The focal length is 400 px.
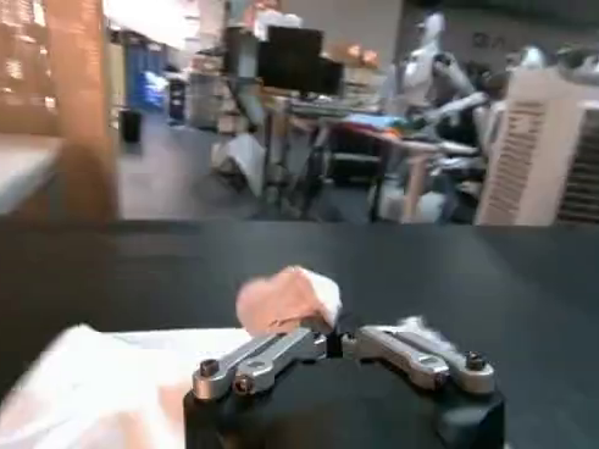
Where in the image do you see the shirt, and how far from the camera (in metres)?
(94, 386), 0.290 metres

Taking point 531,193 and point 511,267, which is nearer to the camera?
point 511,267

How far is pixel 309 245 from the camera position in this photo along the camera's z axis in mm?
586

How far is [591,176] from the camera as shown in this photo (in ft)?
4.260

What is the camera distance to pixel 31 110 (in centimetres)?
109.3

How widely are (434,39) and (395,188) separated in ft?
3.696

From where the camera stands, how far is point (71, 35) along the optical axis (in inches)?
36.96

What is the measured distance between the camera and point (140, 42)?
653.4 centimetres

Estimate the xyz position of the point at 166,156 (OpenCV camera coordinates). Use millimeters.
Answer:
(-1446, -738, 4436)

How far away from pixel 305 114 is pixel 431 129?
3.151ft

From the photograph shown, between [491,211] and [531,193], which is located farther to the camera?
[491,211]

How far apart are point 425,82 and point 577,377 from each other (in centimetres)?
293.6

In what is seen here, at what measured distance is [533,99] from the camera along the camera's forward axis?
1416mm

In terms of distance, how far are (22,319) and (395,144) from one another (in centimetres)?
166.2

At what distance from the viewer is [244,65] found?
9.682ft

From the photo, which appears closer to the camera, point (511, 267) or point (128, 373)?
point (128, 373)

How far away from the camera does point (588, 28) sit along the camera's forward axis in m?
6.205

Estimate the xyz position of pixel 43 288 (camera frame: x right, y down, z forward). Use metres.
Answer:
(-0.261, 0.065, 0.416)
